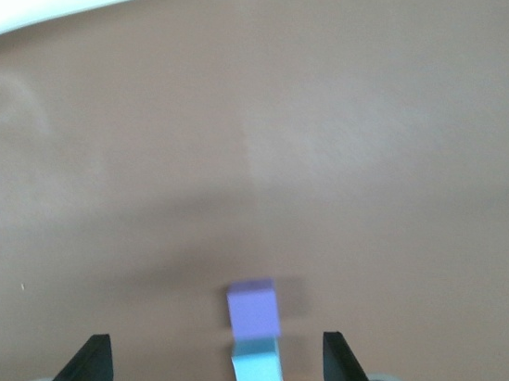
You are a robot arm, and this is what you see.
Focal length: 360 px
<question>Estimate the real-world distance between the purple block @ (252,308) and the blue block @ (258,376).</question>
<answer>3.7 inches</answer>
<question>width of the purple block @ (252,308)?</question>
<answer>2.5 inches</answer>
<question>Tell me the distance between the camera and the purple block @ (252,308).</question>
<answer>18.1 inches</answer>
